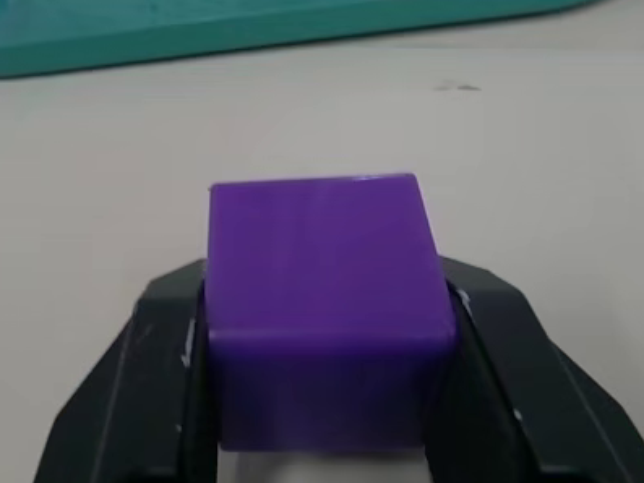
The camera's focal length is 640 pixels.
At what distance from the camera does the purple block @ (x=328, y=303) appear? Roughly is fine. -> 3 in
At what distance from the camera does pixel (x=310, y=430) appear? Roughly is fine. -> 3 in
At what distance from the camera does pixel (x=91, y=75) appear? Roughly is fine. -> 8 in
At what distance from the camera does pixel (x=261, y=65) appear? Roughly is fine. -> 8 in
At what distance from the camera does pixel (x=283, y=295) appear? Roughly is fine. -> 3 in
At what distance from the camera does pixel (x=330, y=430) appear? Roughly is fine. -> 3 in
